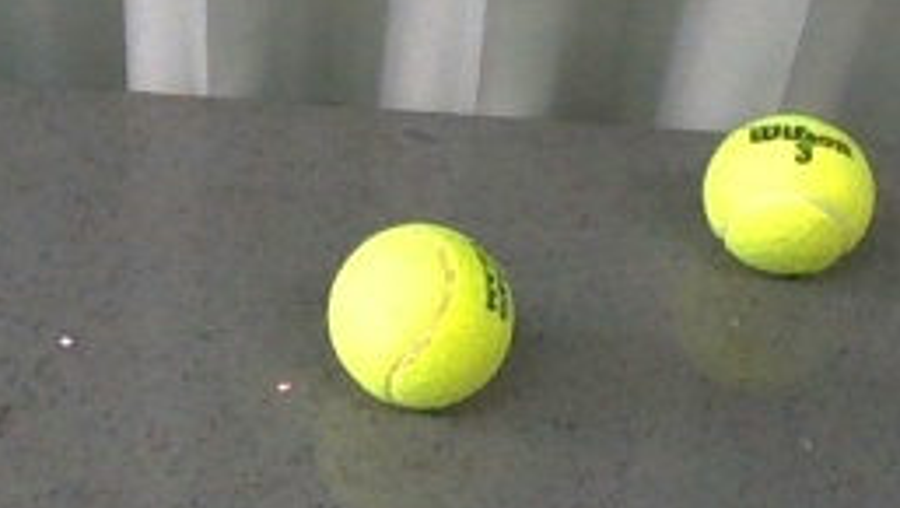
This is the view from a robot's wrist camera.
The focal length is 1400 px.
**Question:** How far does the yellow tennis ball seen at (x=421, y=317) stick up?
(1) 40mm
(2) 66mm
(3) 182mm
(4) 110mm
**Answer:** 2

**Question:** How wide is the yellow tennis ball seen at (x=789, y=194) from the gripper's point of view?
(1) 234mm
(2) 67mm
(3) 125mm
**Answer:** 2

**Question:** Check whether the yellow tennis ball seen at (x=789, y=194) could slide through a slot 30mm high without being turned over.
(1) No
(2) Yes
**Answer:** 1

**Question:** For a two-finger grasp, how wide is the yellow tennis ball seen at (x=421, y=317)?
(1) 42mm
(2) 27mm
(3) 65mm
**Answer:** 3

